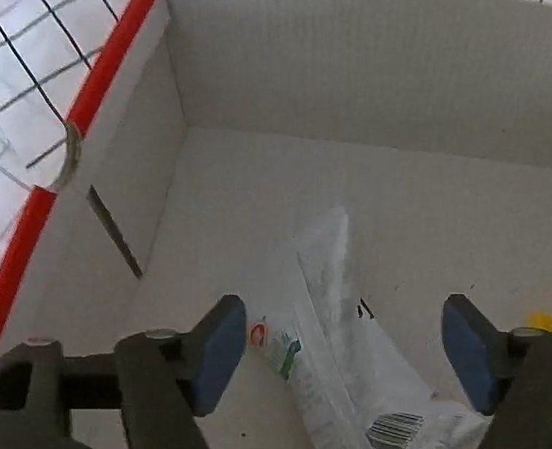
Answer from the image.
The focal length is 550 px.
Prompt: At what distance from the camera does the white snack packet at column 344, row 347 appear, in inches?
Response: about 8.2in

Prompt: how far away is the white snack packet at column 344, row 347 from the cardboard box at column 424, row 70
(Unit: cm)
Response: about 11.9cm

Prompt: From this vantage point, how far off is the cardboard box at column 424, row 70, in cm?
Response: about 21.8cm

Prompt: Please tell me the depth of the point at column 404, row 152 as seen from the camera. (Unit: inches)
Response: about 10.0in

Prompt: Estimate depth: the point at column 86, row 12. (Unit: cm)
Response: about 30.7cm

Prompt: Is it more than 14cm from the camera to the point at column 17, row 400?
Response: no

